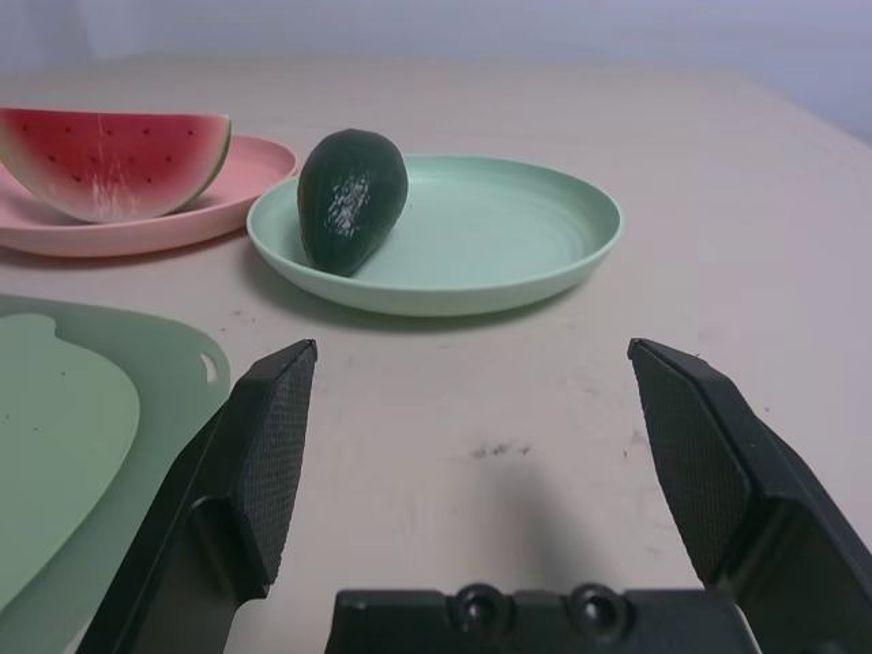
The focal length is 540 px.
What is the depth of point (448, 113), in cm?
56.5
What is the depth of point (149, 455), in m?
0.168
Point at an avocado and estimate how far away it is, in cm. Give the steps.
Position in the image: (350, 198)
Opposite edges: (299, 177), (394, 225)
Span in pixels = sqrt((394 - 299)**2 + (225 - 177)**2) = 106 px
Real span ~ 5.1 cm
Depth = focal length * real span / span in pixels = 540 * 5.1 / 106 = 26.0 cm
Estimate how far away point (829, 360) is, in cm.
21.1
